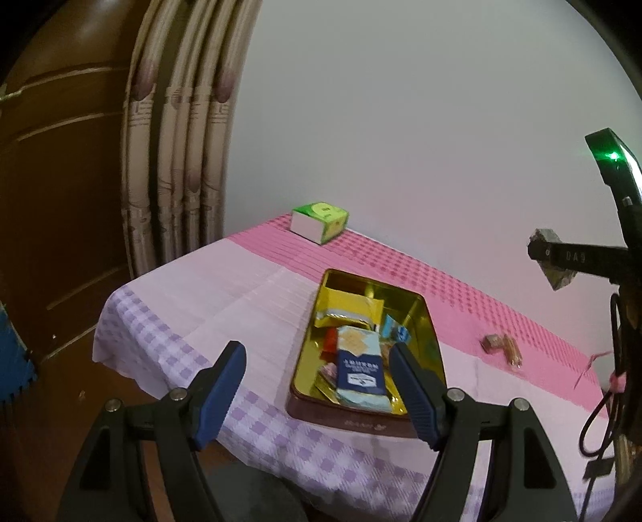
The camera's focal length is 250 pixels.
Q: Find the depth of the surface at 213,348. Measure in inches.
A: 10.9 inches
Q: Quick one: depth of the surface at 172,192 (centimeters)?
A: 70.2 centimeters
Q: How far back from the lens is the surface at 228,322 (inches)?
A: 12.6 inches
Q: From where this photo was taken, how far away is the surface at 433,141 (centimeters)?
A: 49.3 centimeters
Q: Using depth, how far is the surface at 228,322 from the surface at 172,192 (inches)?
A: 25.1 inches
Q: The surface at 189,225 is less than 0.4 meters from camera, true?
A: no
